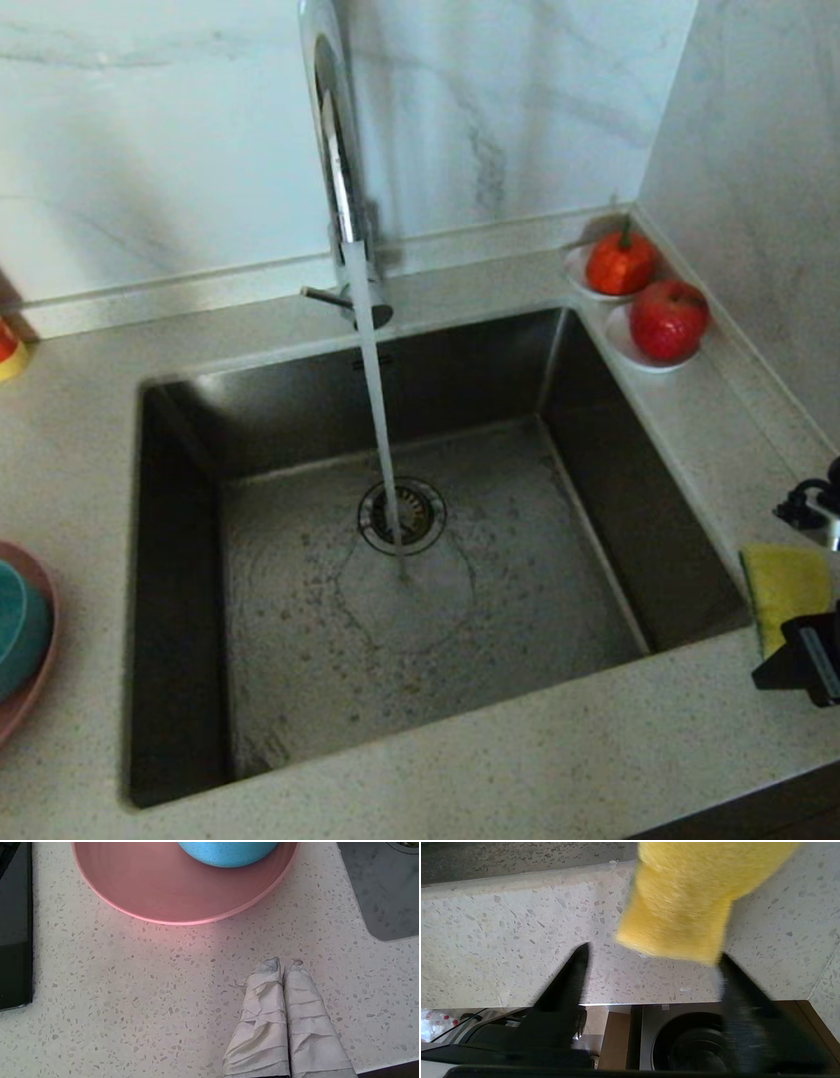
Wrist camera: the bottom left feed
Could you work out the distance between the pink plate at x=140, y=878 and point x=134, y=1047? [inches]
About 5.9 in

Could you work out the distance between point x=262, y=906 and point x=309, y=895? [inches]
About 1.8 in

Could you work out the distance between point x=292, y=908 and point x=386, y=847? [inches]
About 4.8 in

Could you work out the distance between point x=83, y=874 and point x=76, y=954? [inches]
About 2.7 in

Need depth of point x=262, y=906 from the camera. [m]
About 0.295 m

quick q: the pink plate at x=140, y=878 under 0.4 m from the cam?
Yes

